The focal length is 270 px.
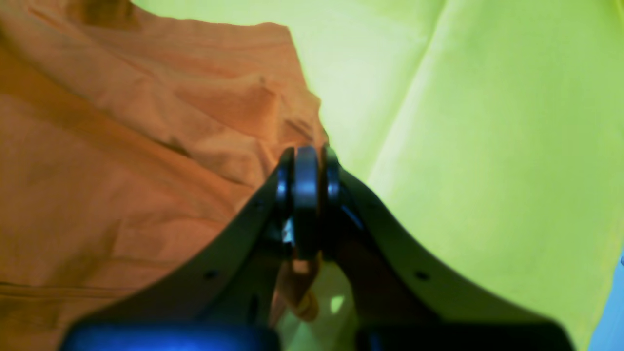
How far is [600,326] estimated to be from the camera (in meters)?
0.189

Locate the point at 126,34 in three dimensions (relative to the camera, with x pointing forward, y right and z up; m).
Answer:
(0.160, -0.113, 0.085)

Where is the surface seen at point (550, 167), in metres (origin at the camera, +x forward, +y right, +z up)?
(0.197, 0.177, 0.006)

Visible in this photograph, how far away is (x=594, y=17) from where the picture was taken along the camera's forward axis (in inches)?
8.65

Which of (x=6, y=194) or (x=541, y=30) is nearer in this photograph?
(x=6, y=194)

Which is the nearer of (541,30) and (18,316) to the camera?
(18,316)

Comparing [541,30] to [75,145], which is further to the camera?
[541,30]

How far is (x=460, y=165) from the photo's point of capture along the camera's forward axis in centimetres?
18.7

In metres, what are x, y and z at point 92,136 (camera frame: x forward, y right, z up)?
(0.151, -0.125, 0.022)

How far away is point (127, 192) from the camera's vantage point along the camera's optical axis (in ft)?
0.485

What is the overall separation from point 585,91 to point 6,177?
396 mm

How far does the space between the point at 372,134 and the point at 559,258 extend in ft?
0.533

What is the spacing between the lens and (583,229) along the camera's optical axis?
19.6cm

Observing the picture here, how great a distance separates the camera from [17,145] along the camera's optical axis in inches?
5.72

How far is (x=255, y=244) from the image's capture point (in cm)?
6.6

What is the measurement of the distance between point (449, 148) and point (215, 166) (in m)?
0.156

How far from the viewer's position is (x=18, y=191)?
0.143m

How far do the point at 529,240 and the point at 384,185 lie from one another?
0.114 metres

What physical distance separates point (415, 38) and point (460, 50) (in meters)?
0.036

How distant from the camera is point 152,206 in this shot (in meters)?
0.147

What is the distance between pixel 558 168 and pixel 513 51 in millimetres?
95
